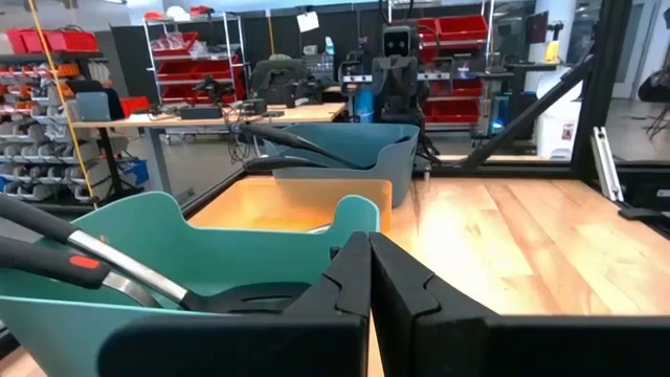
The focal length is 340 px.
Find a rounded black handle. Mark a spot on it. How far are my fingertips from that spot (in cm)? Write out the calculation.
Where the fingertips would meet: pixel (369, 251), depth ≈ 11.0 cm
Rounded black handle: pixel (73, 268), depth ≈ 24.6 cm
Ahead = object depth - fingertip depth = 24.6 - 11.0 = 13.6 cm
Right of the fingertips ≈ -20.4 cm
Down from the fingertips ≈ 3.7 cm
Total distance = √(ahead² + right² + down²) = √(13.6² + (-20.4)² + 3.7²) = 24.8 cm
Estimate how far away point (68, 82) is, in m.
2.16
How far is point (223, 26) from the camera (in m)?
3.88
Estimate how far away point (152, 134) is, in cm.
257.6
